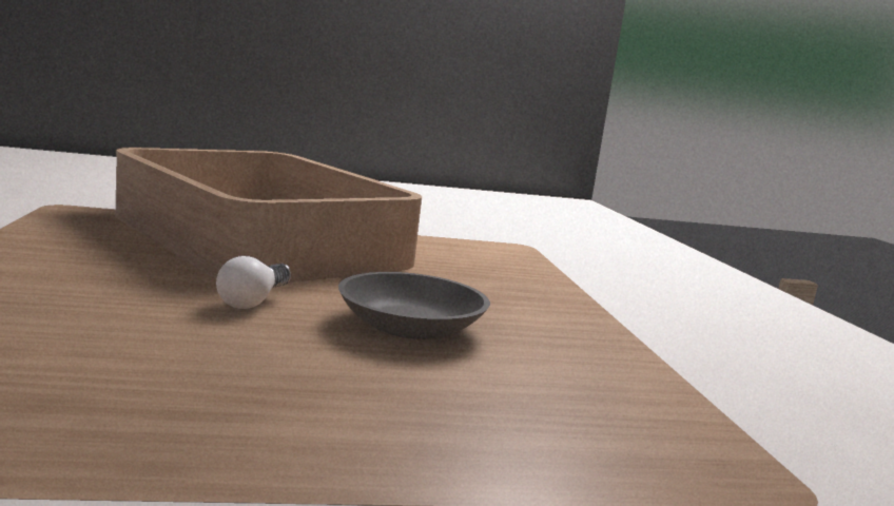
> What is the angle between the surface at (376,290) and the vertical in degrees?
approximately 43°
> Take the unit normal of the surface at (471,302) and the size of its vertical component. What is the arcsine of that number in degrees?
approximately 36°
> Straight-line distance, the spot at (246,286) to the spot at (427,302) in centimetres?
approximately 9.7 cm
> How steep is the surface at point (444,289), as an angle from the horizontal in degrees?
approximately 55°
